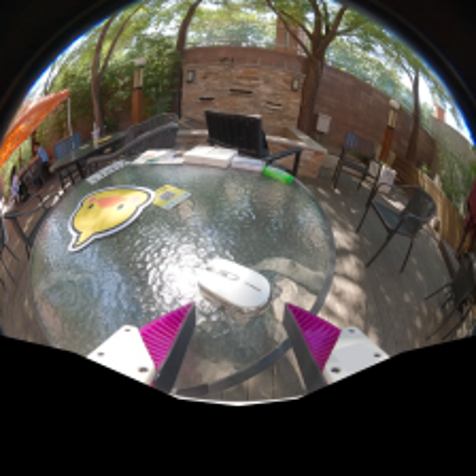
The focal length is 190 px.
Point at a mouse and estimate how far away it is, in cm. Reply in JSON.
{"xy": [234, 283], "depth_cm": 23.0}
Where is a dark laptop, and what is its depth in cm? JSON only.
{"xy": [236, 137], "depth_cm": 100.2}
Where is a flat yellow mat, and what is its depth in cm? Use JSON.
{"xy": [107, 215], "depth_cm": 33.3}
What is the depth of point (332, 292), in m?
1.115
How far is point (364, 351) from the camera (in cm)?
6.8
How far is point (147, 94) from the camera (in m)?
2.442
